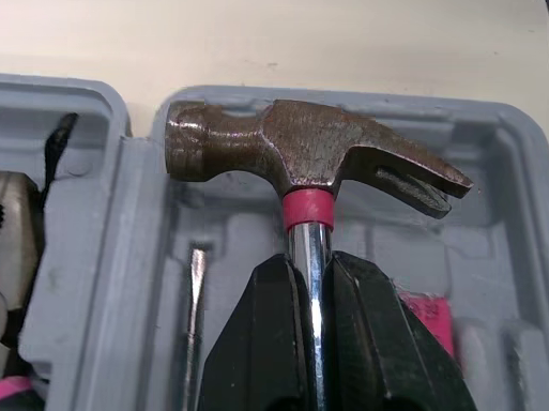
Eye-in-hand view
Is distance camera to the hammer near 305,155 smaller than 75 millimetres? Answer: no
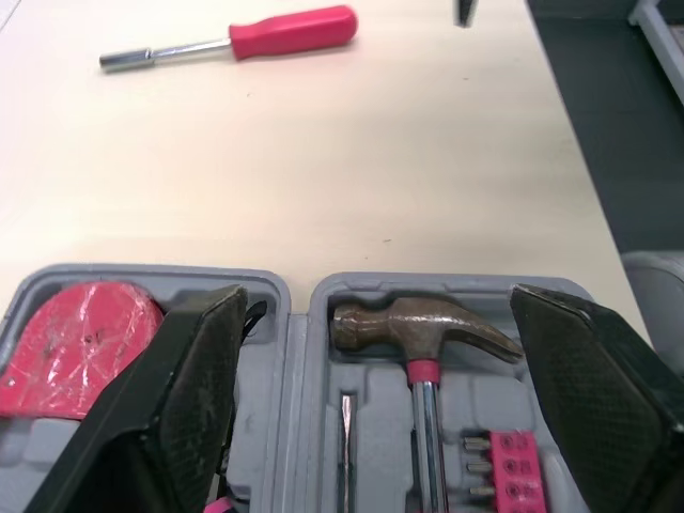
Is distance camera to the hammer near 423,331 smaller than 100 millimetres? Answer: no
